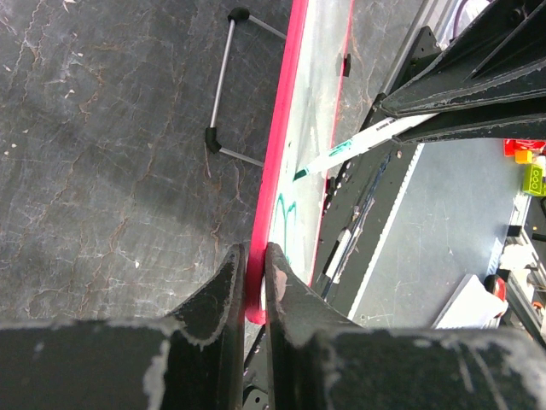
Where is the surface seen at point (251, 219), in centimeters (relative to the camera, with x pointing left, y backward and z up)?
(2.4, -39.8, -1.5)

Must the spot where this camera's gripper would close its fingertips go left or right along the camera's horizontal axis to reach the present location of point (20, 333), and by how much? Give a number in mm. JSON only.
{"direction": "left", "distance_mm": 16}

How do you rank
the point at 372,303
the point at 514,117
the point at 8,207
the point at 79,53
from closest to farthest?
the point at 514,117, the point at 8,207, the point at 79,53, the point at 372,303

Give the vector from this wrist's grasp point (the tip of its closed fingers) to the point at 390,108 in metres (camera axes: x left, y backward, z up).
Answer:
(-0.064, -0.032, 0.066)

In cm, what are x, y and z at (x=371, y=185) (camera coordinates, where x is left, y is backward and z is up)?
(-14.0, -53.0, 2.7)

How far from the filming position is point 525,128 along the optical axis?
162mm

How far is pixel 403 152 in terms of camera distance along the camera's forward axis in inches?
22.89

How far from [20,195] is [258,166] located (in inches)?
8.77

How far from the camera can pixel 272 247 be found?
0.139 metres

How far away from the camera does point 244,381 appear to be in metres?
0.079

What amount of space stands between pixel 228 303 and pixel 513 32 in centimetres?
16.9

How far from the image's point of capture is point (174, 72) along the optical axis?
343mm

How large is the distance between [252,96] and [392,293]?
36.0cm

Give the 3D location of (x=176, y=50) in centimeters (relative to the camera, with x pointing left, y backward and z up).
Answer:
(9.2, -34.4, 14.5)

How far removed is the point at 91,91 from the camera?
0.297 meters

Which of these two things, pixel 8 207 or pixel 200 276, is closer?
pixel 8 207

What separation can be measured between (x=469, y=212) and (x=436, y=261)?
0.153 meters

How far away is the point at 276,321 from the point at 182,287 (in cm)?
29.0

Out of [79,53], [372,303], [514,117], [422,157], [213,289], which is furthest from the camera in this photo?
[422,157]

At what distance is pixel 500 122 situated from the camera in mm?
164

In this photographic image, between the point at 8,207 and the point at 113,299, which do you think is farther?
the point at 113,299

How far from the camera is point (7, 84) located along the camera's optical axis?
26.1 centimetres

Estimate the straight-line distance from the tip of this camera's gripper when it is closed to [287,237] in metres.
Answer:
0.030

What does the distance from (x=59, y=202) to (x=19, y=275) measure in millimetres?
61

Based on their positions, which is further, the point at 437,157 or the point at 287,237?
the point at 437,157

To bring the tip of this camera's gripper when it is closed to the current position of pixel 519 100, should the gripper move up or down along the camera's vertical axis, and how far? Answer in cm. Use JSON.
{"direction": "up", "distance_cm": 6.4}

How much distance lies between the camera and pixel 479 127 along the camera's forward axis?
0.168 m
